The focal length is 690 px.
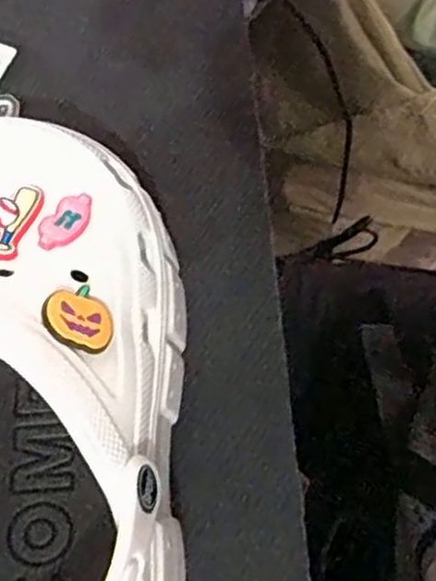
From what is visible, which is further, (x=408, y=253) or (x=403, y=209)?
(x=408, y=253)

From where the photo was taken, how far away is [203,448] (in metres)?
0.33

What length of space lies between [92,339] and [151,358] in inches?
1.28

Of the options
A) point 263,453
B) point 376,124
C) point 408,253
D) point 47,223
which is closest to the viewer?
point 47,223

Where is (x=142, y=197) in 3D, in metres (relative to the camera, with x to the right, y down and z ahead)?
(-0.034, -0.042, 0.308)

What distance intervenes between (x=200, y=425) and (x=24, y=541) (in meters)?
0.10

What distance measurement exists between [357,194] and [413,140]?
4.78 inches

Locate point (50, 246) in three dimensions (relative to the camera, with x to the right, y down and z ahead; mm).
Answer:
(-65, -18, 268)

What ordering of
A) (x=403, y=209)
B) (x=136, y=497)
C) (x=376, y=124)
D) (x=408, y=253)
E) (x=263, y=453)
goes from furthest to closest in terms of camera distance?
(x=408, y=253) > (x=403, y=209) > (x=376, y=124) > (x=263, y=453) > (x=136, y=497)

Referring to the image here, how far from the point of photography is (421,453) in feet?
1.28

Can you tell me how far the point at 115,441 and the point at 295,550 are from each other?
0.12 metres

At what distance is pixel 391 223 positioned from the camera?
3.562 ft

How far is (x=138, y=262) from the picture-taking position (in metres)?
0.28

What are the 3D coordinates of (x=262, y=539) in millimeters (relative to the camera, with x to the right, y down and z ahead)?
(20, 109, 323)

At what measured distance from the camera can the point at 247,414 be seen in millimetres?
336

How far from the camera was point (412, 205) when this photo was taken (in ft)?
3.50

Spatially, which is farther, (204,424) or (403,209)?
(403,209)

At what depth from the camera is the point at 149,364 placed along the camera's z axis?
0.28 meters

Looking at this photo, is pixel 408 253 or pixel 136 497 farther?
pixel 408 253

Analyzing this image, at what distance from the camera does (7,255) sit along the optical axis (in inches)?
10.16

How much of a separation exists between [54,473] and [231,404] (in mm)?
96

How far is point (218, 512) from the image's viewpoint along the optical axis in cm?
32.4

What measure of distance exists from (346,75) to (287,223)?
25.7 cm
